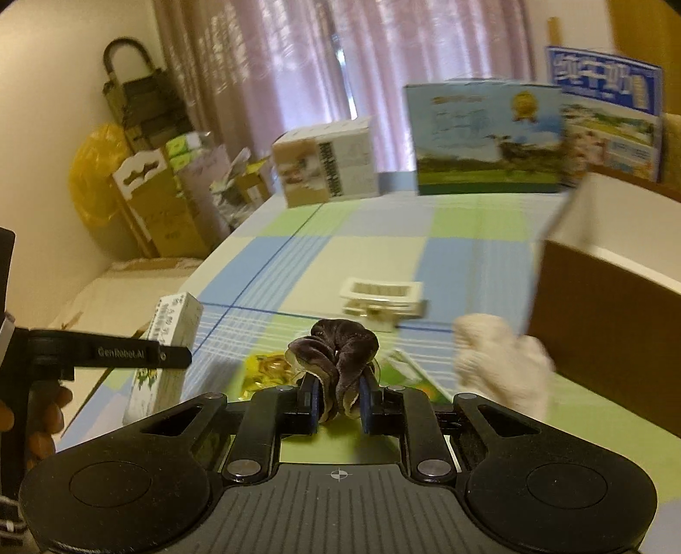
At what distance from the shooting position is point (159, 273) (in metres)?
1.171

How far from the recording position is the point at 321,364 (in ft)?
0.393

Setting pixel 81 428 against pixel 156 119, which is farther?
pixel 156 119

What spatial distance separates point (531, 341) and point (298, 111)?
5.079ft

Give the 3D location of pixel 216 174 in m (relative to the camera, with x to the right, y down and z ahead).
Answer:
(-0.512, -0.428, 1.234)

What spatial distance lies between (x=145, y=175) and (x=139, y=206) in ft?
0.851

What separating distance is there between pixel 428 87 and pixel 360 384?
0.488 meters

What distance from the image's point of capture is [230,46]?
1.296 meters

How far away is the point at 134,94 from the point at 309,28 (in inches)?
39.24

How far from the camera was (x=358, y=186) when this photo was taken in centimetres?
57.6

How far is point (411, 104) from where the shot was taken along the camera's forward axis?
1.512ft

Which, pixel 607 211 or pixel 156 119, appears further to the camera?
pixel 156 119

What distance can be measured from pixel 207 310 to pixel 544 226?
49.4cm

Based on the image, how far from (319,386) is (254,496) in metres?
0.062

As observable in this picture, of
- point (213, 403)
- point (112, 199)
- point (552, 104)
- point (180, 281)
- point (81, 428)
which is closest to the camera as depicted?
point (213, 403)

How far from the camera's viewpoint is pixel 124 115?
4.149ft

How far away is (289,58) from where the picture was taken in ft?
4.219

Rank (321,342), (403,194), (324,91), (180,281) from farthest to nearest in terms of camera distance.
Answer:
1. (324,91)
2. (180,281)
3. (403,194)
4. (321,342)

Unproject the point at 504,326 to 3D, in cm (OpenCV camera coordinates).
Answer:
(11.8, 3.4, 21.1)

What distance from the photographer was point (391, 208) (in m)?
0.533

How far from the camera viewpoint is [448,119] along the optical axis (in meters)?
0.461

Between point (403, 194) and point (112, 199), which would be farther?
point (112, 199)

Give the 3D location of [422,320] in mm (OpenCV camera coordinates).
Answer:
(83, 43, 317)
